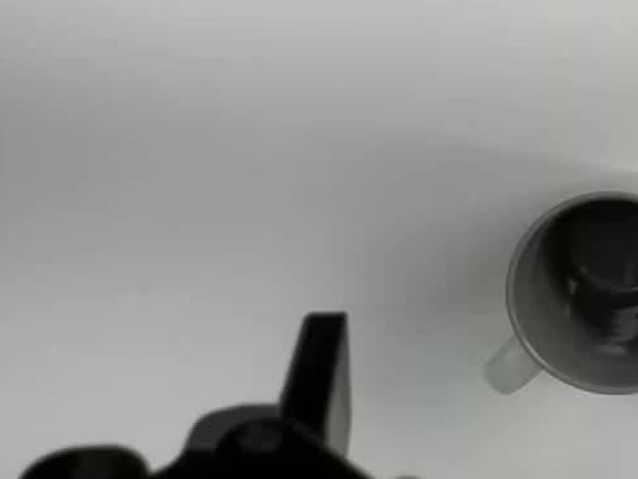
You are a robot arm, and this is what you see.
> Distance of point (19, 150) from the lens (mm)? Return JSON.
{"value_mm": 602}
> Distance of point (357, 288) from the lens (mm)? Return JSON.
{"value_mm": 544}
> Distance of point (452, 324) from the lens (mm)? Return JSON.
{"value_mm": 528}
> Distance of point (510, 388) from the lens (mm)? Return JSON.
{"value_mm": 425}
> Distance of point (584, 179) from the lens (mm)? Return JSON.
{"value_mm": 487}
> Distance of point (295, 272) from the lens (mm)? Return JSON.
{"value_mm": 555}
